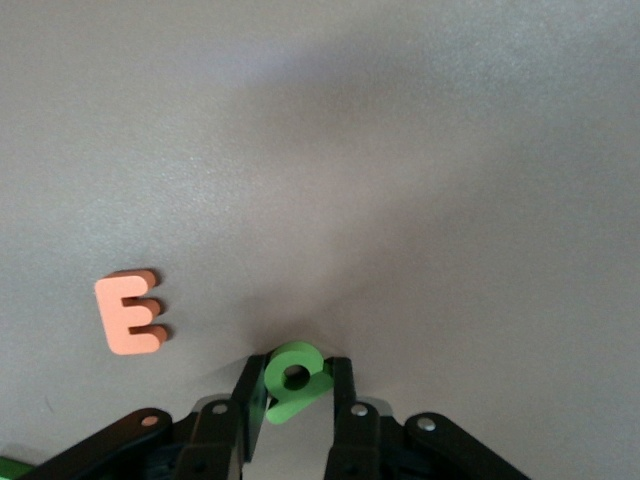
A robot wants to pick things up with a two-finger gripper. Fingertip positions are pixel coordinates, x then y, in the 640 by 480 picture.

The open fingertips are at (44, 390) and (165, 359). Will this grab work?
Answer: No

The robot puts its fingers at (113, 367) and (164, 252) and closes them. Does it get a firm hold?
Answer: Yes

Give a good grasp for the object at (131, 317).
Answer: [[80, 313], [188, 306]]

